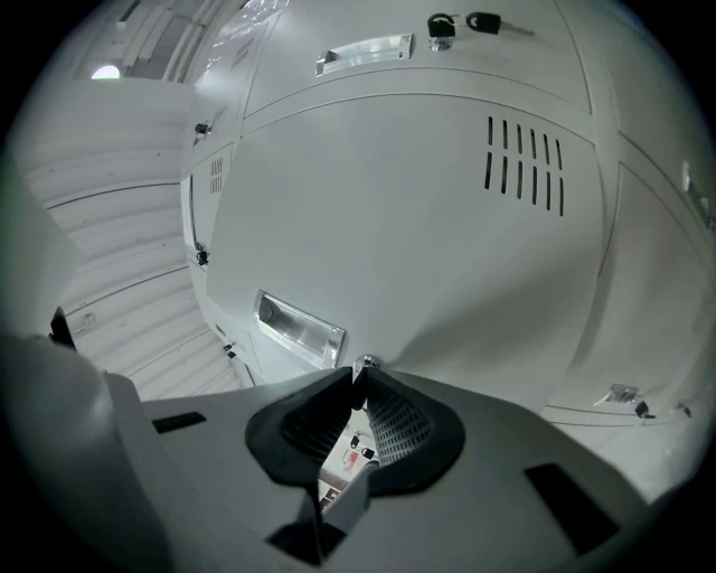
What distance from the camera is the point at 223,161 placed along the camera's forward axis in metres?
0.211

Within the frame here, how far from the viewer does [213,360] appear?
152.7 cm

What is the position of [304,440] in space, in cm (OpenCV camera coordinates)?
(-2.4, 6.5, 5.5)

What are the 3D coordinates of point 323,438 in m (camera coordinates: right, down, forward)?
(-0.019, 0.079, 0.069)

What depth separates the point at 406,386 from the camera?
74 mm

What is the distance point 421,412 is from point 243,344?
501mm

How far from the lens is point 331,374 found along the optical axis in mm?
95

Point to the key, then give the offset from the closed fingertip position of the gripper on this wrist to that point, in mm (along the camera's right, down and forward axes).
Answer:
[359, 392], offset (6, 19, -2)

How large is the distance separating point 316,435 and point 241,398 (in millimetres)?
38

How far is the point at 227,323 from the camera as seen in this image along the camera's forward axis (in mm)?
410

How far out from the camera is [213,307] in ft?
1.445

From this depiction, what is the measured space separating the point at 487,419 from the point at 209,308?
71.1 cm

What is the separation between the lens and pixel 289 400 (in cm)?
5.8

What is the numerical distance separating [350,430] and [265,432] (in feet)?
1.214

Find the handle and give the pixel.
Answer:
(299, 327)

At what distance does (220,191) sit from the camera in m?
0.236
